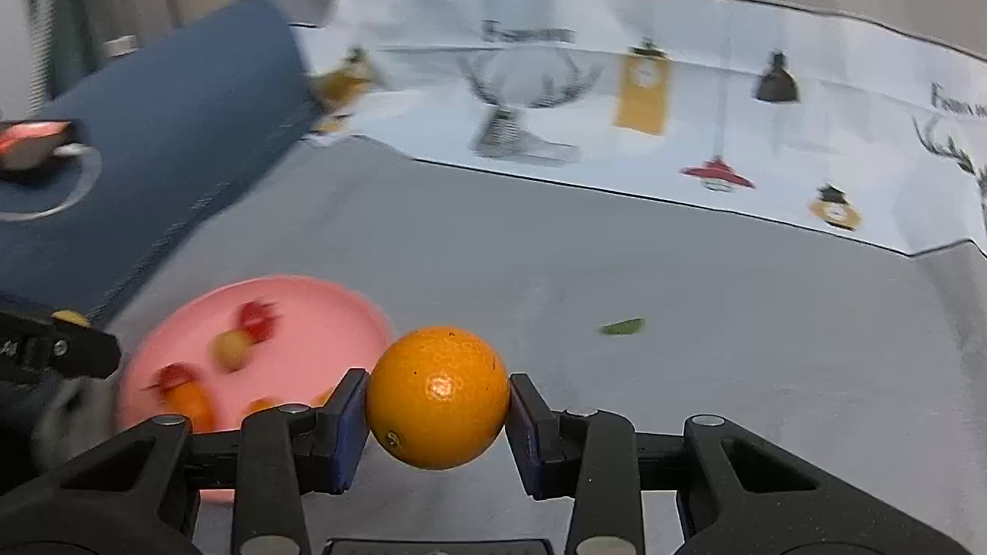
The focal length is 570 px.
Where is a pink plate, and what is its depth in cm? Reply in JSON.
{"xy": [332, 330], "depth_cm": 41.8}
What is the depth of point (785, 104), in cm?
57.1
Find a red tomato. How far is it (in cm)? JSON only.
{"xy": [255, 317], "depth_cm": 41.5}
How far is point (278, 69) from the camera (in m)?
0.625
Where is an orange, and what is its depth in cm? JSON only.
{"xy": [438, 388], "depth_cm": 12.3}
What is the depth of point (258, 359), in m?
0.402
